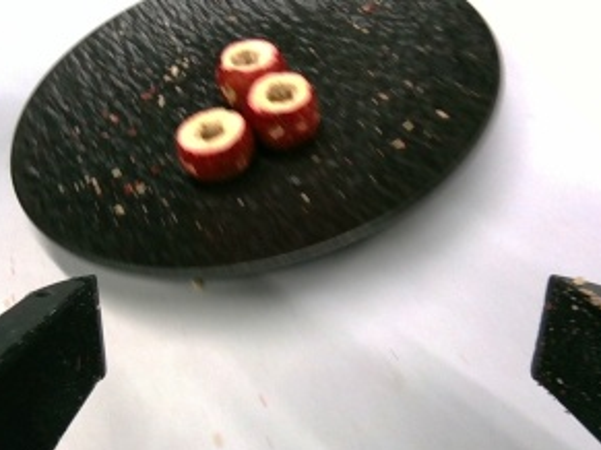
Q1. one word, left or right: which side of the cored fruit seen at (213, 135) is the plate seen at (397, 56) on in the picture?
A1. right

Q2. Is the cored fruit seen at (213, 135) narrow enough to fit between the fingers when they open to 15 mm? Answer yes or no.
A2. no

